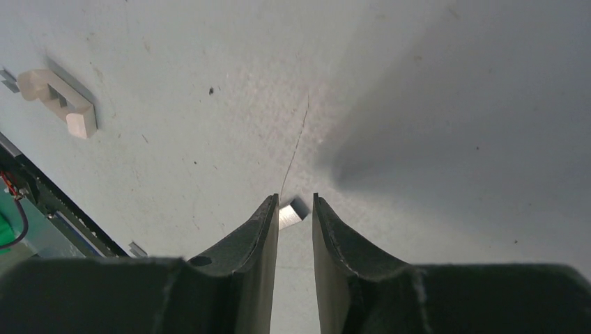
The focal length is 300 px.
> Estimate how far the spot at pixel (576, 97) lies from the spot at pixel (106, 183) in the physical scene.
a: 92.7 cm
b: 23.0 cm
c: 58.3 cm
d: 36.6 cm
d
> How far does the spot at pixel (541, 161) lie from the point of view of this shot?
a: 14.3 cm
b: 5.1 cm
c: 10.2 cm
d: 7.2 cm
c
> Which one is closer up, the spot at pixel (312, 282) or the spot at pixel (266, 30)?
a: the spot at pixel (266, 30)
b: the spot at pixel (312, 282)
a
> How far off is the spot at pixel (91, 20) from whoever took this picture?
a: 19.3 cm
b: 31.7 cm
a
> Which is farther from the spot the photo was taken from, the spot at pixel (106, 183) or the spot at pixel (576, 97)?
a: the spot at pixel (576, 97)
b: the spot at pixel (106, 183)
b
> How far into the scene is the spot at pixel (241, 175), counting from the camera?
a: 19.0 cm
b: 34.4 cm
a
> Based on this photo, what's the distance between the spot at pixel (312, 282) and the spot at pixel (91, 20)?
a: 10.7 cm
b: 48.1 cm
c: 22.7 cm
c
